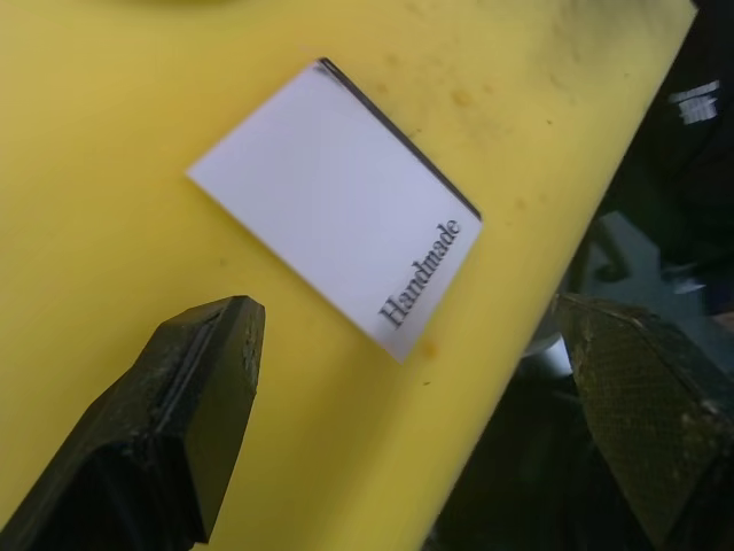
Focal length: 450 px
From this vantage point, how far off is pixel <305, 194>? 5.6 in
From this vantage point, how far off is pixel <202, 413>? 2.5 in
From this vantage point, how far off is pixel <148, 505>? 2.4 in
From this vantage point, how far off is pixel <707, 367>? 2.6 in
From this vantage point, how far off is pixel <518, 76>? 8.9 in
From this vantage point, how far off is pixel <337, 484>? 5.0 in
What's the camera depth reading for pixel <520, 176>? 8.1 in
